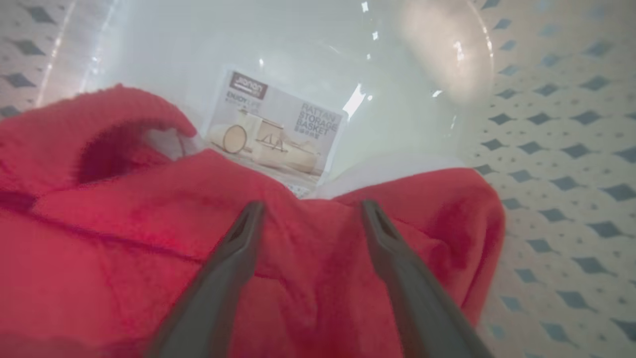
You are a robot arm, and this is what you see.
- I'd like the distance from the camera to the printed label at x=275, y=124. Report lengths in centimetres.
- ~13.8 cm
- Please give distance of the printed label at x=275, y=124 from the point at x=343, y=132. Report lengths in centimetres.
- ~4.1 cm
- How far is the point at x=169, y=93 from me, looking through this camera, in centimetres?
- ~12.8 cm
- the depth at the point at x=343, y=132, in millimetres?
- ~148 mm
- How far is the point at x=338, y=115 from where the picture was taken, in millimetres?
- ~147 mm
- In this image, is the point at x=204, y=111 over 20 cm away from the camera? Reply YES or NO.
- NO
